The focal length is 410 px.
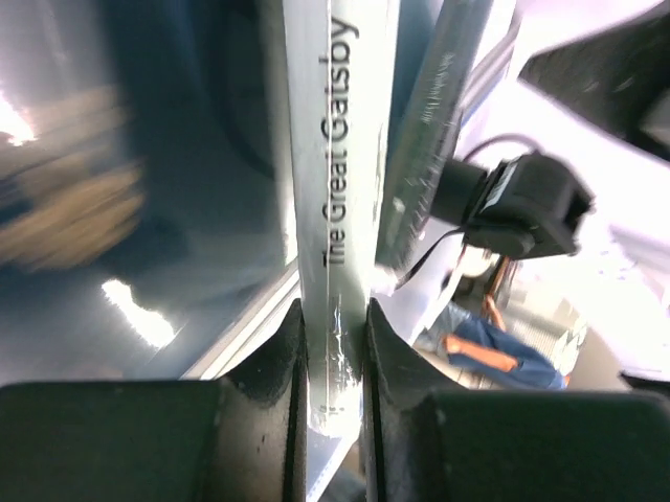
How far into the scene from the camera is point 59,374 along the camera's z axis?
0.158 m

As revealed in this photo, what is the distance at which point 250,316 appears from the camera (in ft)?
0.870

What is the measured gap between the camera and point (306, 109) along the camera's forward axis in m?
0.073

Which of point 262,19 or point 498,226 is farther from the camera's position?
point 498,226

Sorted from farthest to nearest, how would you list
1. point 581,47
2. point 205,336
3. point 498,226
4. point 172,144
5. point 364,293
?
point 498,226, point 205,336, point 581,47, point 172,144, point 364,293

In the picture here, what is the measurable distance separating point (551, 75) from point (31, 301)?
0.241 meters

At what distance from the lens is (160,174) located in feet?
0.528

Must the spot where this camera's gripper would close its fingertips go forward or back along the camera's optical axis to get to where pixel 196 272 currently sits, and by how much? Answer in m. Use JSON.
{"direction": "forward", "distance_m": 0.053}

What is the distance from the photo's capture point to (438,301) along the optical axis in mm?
940

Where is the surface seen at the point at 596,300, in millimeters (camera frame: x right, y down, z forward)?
(232, 43, 370)

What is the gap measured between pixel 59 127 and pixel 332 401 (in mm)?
119

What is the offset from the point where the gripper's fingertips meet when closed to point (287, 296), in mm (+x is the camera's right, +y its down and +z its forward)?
(-37, 13, 149)

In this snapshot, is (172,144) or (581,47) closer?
(172,144)

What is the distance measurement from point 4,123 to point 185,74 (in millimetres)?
62

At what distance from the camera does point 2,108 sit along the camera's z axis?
109 mm

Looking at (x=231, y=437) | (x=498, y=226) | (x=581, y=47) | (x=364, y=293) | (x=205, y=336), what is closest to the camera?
(x=231, y=437)

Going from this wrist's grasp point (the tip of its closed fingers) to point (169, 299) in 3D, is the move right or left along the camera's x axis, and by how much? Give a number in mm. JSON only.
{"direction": "left", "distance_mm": 80}

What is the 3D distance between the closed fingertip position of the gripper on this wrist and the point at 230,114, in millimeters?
97

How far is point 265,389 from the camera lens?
0.073 meters

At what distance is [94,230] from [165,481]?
13.3 centimetres

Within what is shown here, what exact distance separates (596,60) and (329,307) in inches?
7.59

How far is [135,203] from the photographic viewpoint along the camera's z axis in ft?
0.513

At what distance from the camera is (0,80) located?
106 millimetres

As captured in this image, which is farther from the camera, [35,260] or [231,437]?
[35,260]

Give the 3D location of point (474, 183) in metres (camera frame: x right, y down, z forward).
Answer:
(0.122, -0.064, 0.373)

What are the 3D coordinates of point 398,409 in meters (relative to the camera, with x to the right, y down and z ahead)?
(0.008, 0.023, 0.060)

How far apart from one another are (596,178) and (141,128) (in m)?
0.691
